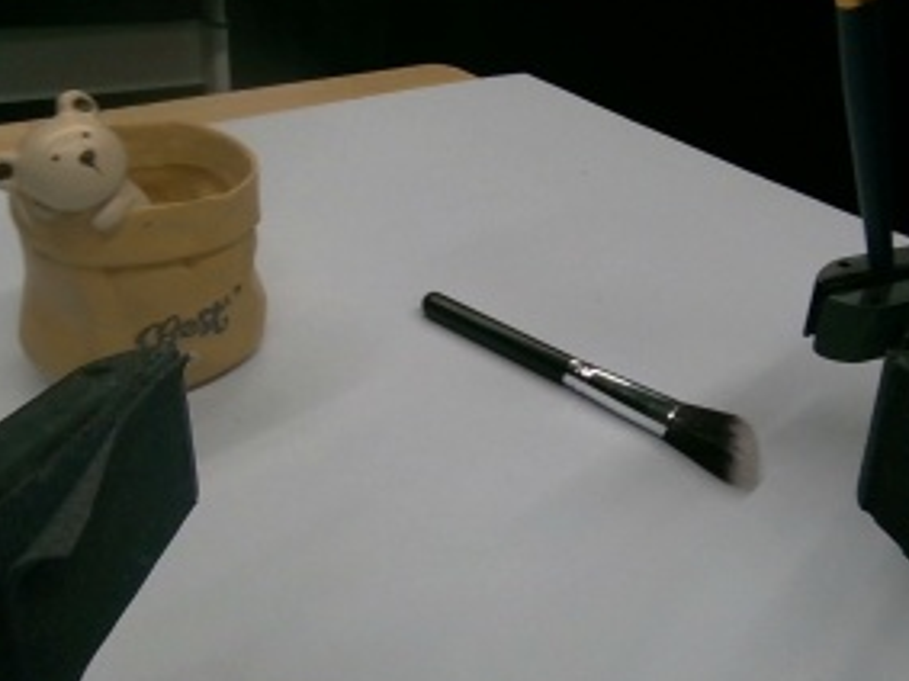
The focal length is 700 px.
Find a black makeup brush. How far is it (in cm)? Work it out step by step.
Position in the image: (592, 383)
Edge pixels: (457, 299), (758, 464)
Size in the image = sqrt((758 - 457)**2 + (464 - 299)**2) = 343 px
Real size ~ 14.9 cm
Depth = focal length * real size / size in the image = 700 * 14.9 / 343 = 30.4 cm
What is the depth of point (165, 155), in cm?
26.1
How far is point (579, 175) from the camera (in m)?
0.476
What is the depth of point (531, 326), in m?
0.325
